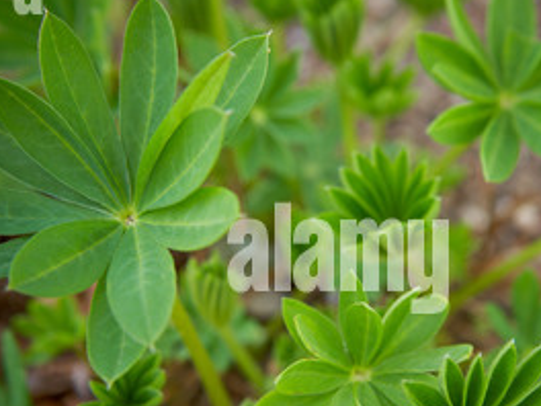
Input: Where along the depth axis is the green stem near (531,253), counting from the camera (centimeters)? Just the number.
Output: 33.7
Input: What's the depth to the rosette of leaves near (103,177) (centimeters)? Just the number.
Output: 26.8
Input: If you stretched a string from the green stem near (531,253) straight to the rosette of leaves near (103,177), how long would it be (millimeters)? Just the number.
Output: 141
